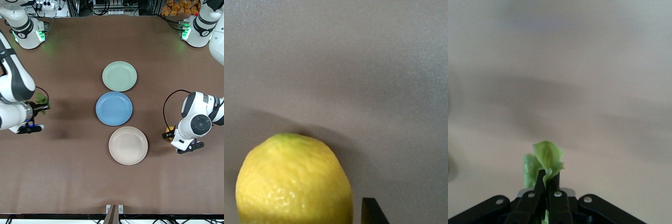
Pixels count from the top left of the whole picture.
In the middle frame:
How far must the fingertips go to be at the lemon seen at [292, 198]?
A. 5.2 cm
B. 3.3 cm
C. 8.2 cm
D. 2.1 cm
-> A
